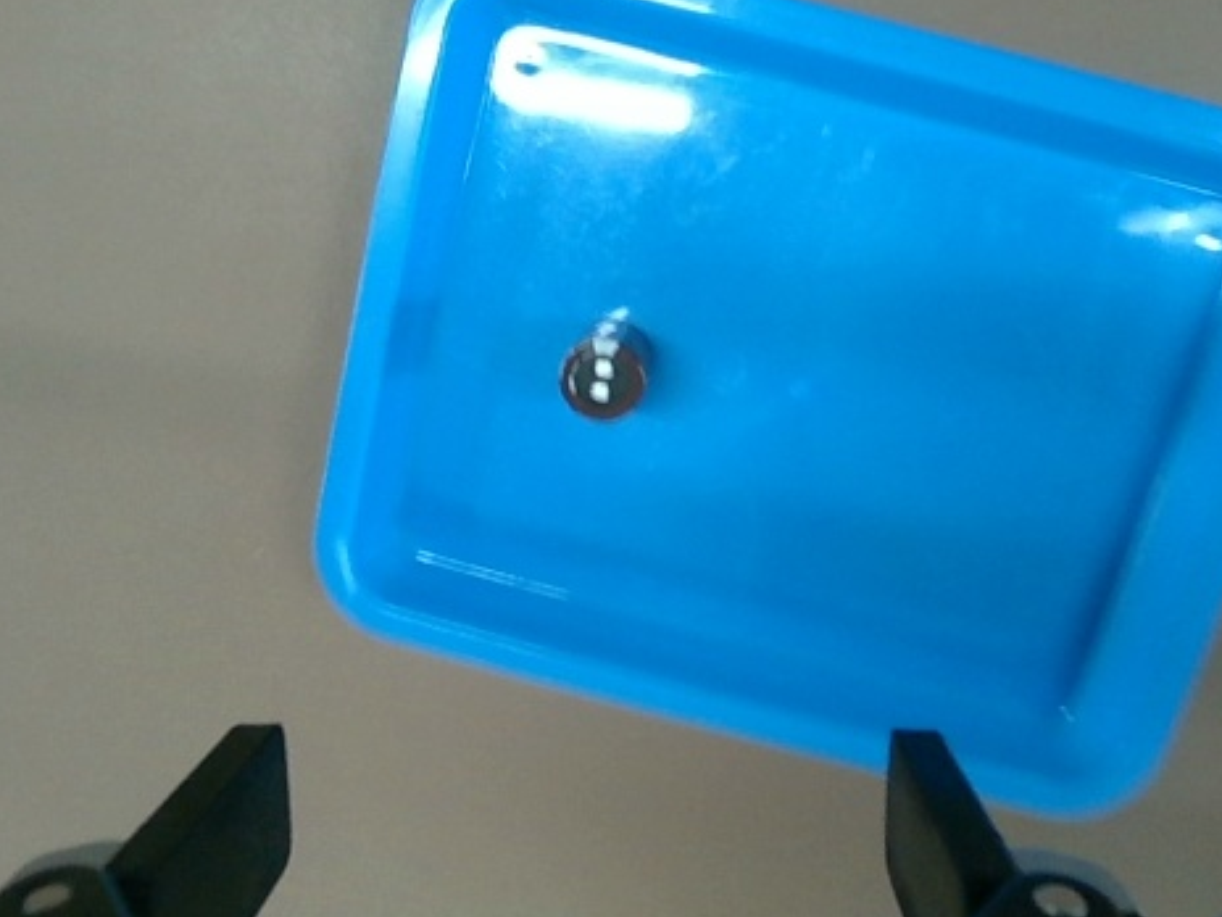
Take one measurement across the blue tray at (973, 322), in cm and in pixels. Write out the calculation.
Physical span ≈ 26.3 cm
Opposite edges: (737, 730), (917, 31)
Span in pixels = √((917 − 737)² + (730 − 31)²) = 722 px
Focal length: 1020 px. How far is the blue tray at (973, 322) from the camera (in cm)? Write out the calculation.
Distance from the camera = focal length × physical span ÷ span in pixels = 1020 × 26.3 ÷ 722 = 37.2 cm
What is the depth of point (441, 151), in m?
0.37
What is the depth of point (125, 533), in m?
0.43
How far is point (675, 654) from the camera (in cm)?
40.8
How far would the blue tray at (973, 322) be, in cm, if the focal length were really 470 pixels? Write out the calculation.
Distance from the camera = focal length × physical span ÷ span in pixels = 470 × 26.3 ÷ 722 = 17.1 cm
